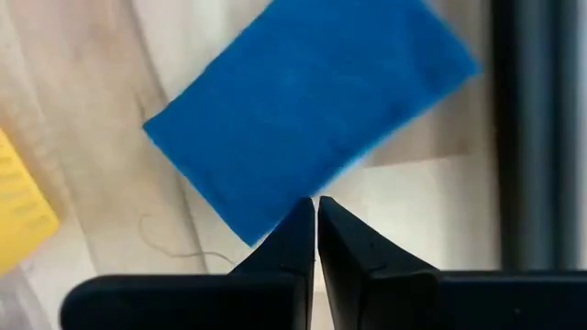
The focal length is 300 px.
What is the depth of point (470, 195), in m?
0.127
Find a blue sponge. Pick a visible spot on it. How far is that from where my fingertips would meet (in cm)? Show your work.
Where the fingertips would meet: pixel (320, 213), depth ≈ 10.9 cm
Blue sponge: pixel (337, 67), depth ≈ 11.5 cm
Forward = object depth − fingertip depth = 11.5 − 10.9 = 0.6 cm
Right of the fingertips ≈ 0.7 cm
Down from the fingertips ≈ -5.5 cm
Straight-line distance = √(forward² + right² + down²) = √(0.6² + 0.7² + (-5.5)²) = 5.6 cm
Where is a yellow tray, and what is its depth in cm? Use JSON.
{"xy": [29, 223], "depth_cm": 12.7}
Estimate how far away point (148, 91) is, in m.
0.128
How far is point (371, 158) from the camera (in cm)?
12.7
